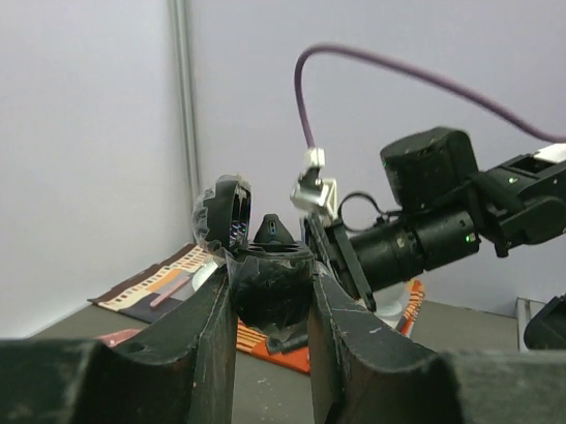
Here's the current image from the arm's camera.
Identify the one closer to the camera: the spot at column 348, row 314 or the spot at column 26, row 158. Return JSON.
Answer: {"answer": "spot at column 348, row 314"}
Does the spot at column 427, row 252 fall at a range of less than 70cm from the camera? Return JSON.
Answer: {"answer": true}
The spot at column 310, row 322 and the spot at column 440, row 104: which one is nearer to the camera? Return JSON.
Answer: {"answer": "spot at column 310, row 322"}
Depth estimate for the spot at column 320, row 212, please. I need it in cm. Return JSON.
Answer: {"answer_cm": 40.1}
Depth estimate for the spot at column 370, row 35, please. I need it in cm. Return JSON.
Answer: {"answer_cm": 73.9}
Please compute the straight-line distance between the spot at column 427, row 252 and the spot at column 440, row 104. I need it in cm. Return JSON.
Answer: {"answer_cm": 45.9}
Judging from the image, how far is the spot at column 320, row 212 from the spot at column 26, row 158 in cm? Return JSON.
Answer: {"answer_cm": 51.7}
